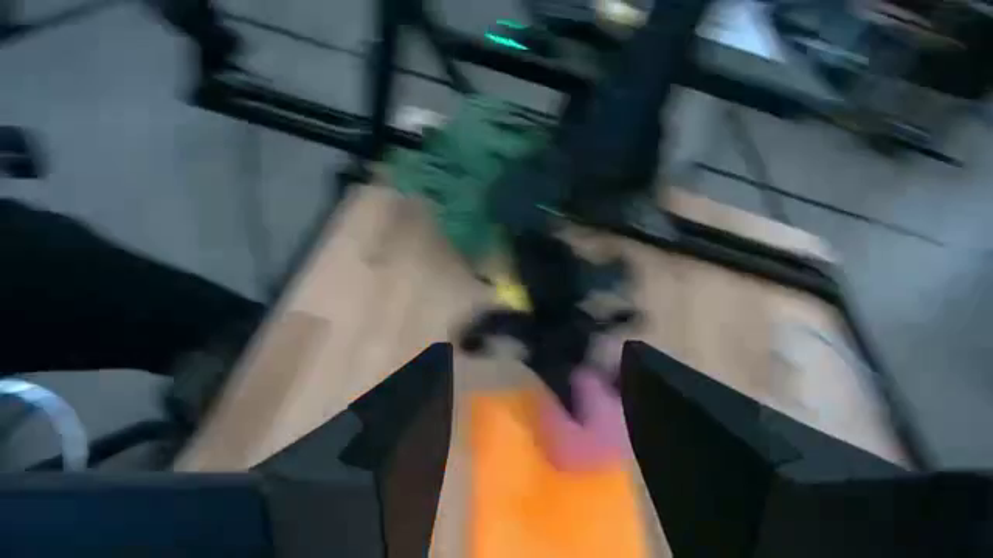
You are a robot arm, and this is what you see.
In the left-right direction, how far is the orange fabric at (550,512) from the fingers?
3.7 centimeters right.
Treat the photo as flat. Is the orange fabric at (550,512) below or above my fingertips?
Below.
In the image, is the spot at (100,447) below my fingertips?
Yes.
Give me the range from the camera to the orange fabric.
42.4 centimeters.
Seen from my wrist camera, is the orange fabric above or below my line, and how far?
27.8 centimeters down.
